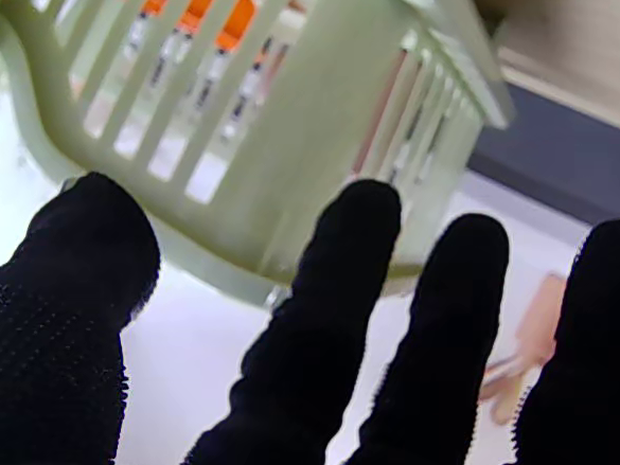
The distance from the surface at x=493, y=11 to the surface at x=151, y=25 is 242 mm.
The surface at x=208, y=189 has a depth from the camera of 226 mm.
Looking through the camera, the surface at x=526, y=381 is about 569 mm away.
